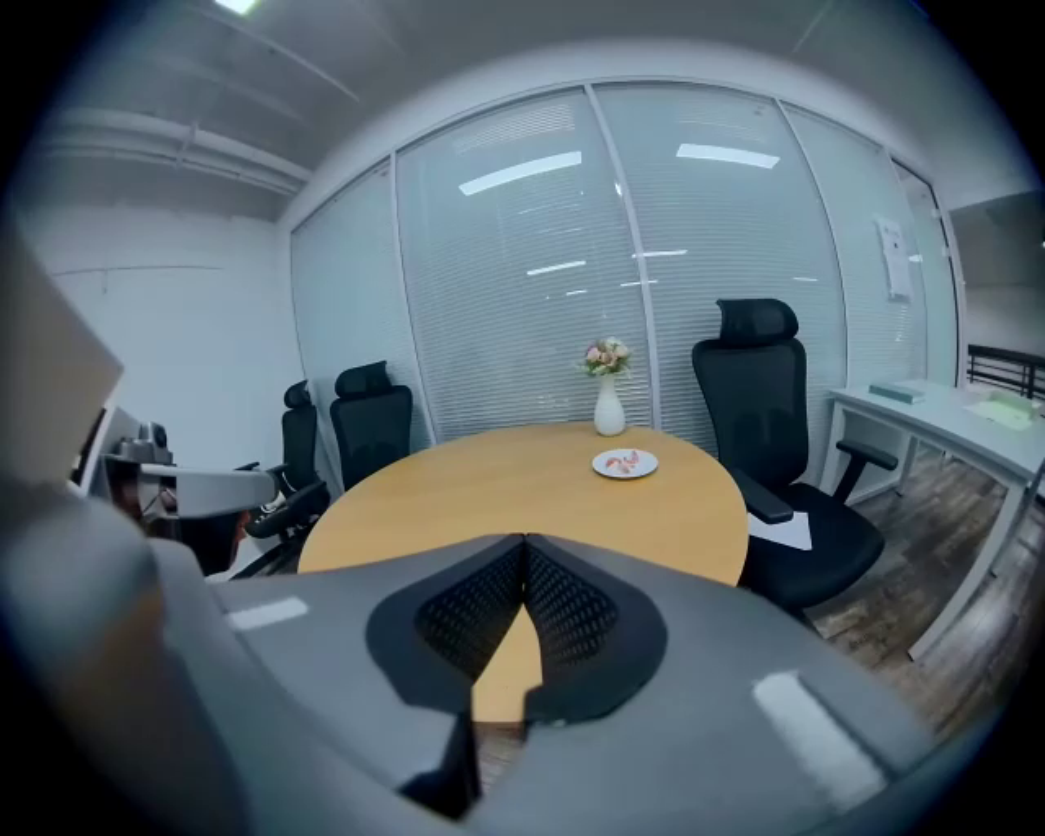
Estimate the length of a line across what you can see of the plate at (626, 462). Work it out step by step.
Physical size ≈ 15.0 cm
Edge pixels: (593, 463), (657, 463)
Size in the image = 657 − 593 = 64 px
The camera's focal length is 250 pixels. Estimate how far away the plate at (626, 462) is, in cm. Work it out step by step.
Depth = focal length × physical size ÷ size in the image = 250 × 15.0 ÷ 64 = 58.6 cm
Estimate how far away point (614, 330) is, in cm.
92.2
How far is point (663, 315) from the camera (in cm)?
84.8
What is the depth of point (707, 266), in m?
0.747
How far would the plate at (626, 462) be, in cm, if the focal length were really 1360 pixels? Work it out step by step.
Depth = focal length × physical size ÷ size in the image = 1360 × 15.0 ÷ 64 = 318.8 cm
